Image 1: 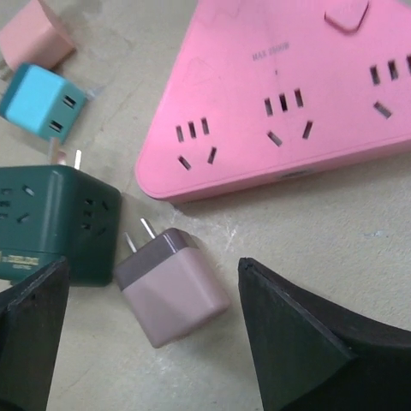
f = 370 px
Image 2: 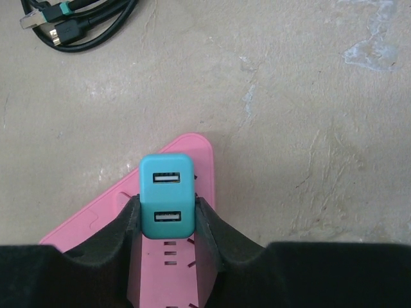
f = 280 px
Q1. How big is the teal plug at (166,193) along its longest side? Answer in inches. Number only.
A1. 1.6

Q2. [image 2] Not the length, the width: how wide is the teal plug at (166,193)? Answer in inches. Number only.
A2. 1.0

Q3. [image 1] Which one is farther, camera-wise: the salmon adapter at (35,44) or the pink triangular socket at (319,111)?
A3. salmon adapter

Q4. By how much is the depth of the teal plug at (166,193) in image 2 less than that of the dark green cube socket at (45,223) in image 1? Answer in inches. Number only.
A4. 1.6

